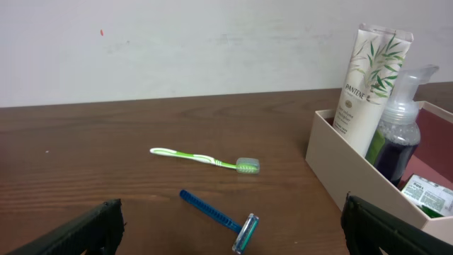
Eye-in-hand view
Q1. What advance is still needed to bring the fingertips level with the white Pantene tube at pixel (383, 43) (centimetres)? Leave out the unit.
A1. 17.9

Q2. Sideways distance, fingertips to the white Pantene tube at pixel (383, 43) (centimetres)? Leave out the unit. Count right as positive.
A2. +16.1

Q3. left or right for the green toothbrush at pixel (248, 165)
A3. right

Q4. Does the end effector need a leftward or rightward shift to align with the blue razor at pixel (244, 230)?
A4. right

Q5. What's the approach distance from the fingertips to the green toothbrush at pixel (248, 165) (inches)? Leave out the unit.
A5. 8.8

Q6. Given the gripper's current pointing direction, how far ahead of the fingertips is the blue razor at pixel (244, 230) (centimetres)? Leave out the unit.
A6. 11.1

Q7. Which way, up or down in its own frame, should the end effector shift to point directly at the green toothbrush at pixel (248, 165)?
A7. down

